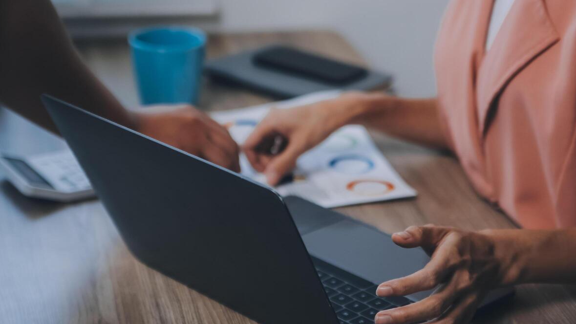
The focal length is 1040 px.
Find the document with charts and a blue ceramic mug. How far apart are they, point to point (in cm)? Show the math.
Document with charts: pixel (326, 161), depth ≈ 111.3 cm
Blue ceramic mug: pixel (167, 63), depth ≈ 117.8 cm
Offset in the image plane ≈ 21.1 cm
Depth offset = 117.8 − 111.3 = 6.5 cm
Total distance = √(offset in the image plane² + depth offset²) = √(21.1² + 6.5²) = 22.1 cm
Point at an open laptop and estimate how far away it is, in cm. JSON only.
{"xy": [246, 239], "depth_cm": 77.9}
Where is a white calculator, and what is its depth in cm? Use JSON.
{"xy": [48, 175], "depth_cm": 102.2}
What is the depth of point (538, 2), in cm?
97.4
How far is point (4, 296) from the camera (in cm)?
86.9
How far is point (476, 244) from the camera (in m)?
0.86
